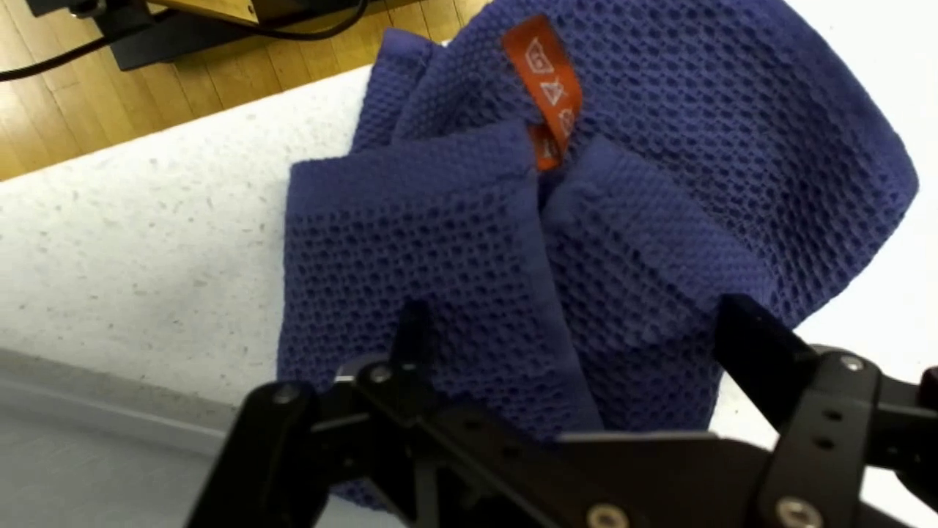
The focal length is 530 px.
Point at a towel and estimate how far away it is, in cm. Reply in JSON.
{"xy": [411, 243], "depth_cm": 15.2}
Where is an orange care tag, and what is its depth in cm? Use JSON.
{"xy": [549, 81], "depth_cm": 16.9}
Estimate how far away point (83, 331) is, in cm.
20.5
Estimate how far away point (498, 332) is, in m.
0.153
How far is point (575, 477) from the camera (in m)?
0.076
